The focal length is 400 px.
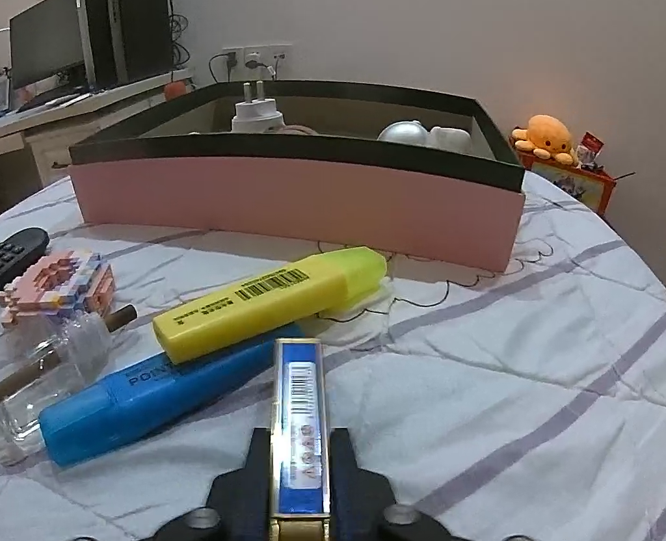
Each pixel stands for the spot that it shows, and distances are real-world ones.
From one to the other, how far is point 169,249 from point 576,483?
0.219 meters

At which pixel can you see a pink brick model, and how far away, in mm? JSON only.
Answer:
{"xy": [58, 282], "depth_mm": 149}

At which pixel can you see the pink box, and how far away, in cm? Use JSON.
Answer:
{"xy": [298, 201], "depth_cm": 21.2}

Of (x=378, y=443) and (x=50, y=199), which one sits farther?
(x=50, y=199)

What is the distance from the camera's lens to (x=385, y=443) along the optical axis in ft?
0.378

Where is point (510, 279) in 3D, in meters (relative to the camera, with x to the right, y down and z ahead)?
(0.093, 0.002, 0.197)

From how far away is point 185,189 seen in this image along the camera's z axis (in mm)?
222

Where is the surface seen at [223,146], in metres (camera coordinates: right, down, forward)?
(-0.057, -0.068, 0.204)

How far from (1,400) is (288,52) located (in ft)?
4.438

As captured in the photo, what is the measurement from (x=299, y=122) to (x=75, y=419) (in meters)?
0.370

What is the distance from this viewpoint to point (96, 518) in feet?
0.279

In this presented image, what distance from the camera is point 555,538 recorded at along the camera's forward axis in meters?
0.084

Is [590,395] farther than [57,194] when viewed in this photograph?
No

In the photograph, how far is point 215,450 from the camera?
0.362ft

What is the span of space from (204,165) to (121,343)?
0.362 ft

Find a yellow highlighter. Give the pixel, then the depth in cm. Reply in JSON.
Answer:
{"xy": [269, 302], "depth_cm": 14.2}

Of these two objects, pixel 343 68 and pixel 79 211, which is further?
pixel 343 68

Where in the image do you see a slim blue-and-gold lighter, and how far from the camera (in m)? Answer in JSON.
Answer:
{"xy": [298, 416], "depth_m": 0.107}

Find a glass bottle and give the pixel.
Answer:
(35,367)

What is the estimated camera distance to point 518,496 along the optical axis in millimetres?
97

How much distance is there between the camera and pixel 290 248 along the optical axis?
0.213 meters

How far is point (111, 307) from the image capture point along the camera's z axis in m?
0.167
